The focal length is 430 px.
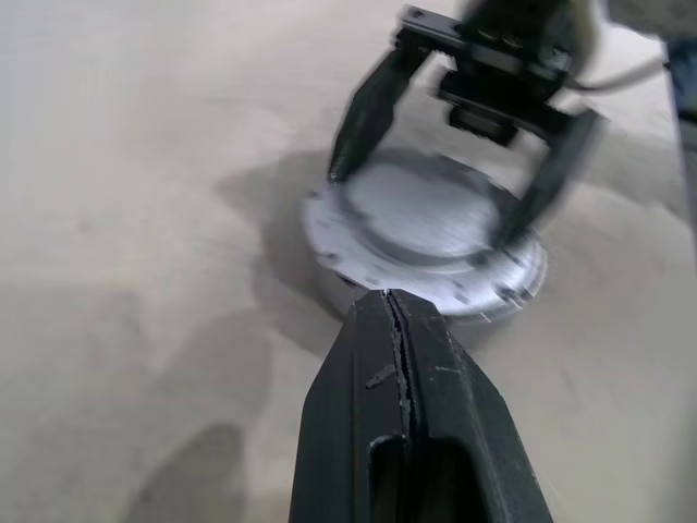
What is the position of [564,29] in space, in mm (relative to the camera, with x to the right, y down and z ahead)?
(82, -88, 160)

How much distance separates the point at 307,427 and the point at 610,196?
24.9 cm

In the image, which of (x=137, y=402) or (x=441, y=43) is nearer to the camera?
(x=137, y=402)

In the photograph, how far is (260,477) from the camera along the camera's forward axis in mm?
130

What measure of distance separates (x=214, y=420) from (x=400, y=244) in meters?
0.09

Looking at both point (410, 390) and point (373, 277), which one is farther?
point (373, 277)

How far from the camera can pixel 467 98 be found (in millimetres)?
191

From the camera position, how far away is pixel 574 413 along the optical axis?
156 millimetres

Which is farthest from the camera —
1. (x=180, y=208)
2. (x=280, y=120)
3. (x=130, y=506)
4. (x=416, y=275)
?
(x=280, y=120)

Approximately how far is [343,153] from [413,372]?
13.1 centimetres

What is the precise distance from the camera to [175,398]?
0.463 feet

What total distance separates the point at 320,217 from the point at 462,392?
11.4cm

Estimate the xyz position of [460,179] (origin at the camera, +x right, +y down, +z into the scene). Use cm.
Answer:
(4.8, -3.6, 18.5)

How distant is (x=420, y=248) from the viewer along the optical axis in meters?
0.16

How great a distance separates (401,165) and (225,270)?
87 millimetres

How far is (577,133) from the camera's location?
167 mm

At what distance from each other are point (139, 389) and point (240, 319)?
0.133 ft

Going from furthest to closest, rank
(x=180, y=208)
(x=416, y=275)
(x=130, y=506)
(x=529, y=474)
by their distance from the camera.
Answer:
(x=180, y=208) > (x=416, y=275) > (x=130, y=506) > (x=529, y=474)

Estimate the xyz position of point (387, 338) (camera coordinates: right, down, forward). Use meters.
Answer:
(0.007, 0.013, 0.073)

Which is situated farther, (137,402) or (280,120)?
(280,120)

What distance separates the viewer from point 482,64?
7.20 inches

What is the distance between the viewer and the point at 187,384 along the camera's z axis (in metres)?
0.14

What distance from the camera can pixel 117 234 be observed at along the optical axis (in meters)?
0.18
